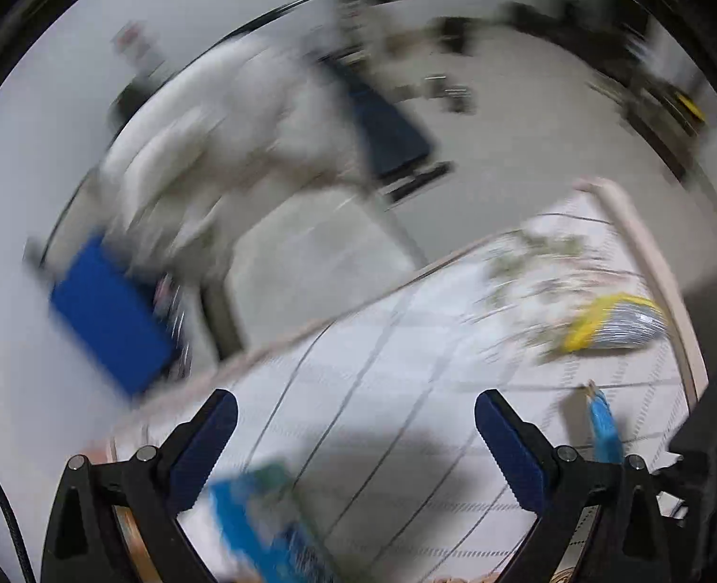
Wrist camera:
**Okay, how far behind the spot at pixel (247, 77) does the spot at pixel (429, 235) sit, in centimetres?**
60.5 centimeters

**Okay, how far behind the spot at pixel (325, 323) does the spot at pixel (372, 282) sit, in centimetres?**
31.3 centimeters

**Okay, how far behind the spot at pixel (149, 437) does the spot at pixel (329, 86) sit, in centimetres?**
26.4 centimeters

**How distant is the spot at pixel (329, 86) from the spot at pixel (577, 319), in centimetres?**
68.5 centimeters

